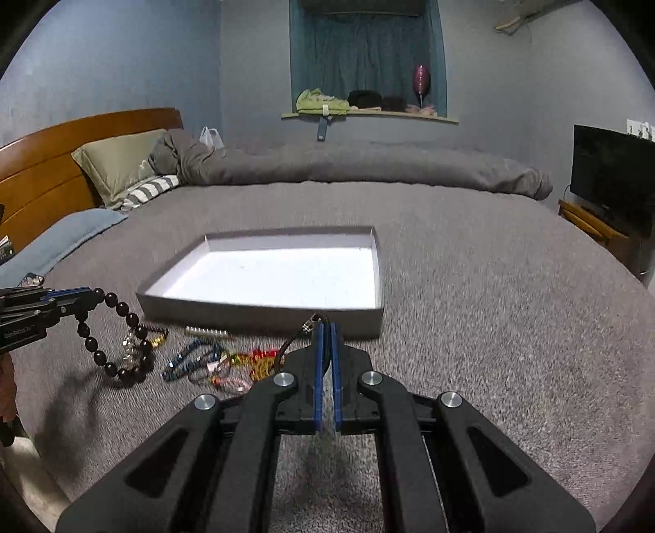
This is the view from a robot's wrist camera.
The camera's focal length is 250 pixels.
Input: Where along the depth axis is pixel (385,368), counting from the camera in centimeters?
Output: 18.5
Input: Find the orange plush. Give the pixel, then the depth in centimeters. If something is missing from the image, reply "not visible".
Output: not visible
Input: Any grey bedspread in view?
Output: Yes
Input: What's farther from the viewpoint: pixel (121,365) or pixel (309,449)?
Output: pixel (121,365)
